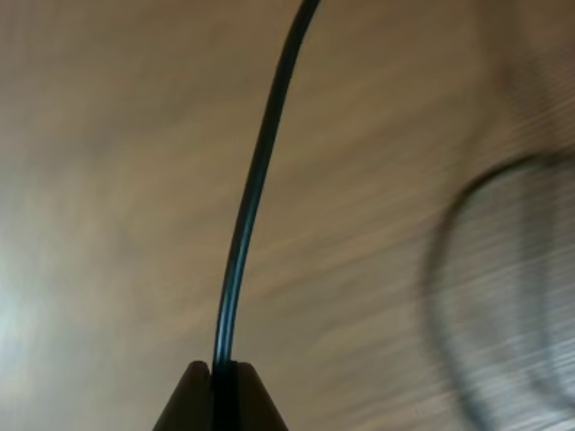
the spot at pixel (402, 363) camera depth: 24.5 cm
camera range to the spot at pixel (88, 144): 22.5 cm
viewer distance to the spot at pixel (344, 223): 23.8 cm
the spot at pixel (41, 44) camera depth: 22.0 cm
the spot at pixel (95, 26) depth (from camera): 22.2 cm
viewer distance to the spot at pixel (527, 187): 24.4 cm
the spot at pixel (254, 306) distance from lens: 23.7 cm
